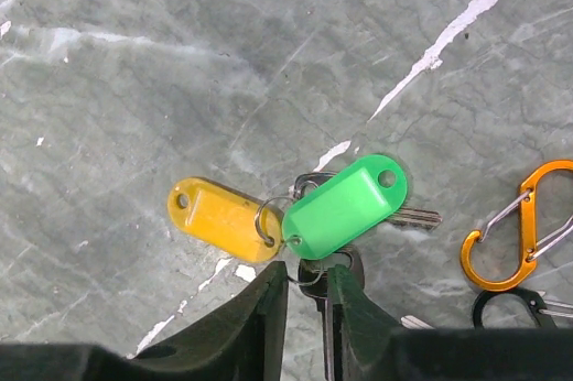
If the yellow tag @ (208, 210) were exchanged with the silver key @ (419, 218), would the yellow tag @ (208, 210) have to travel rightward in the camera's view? Yes.
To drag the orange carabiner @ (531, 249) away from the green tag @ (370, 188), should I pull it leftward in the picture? No.
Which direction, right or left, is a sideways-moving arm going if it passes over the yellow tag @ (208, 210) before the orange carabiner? Right.
